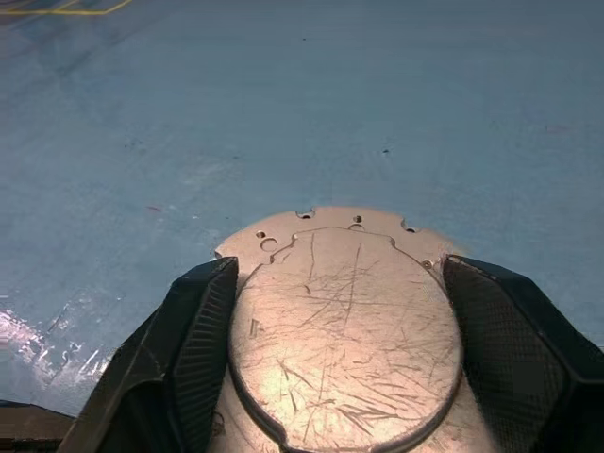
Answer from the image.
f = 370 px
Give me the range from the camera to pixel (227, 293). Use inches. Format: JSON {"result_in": 3.6}
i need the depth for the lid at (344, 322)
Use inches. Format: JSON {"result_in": 3.6}
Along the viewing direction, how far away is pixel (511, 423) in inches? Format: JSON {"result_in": 2.7}
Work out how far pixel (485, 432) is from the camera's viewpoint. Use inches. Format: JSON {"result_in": 3.0}
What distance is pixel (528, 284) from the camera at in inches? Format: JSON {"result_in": 3.0}
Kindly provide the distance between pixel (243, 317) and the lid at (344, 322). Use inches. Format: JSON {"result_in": 1.0}
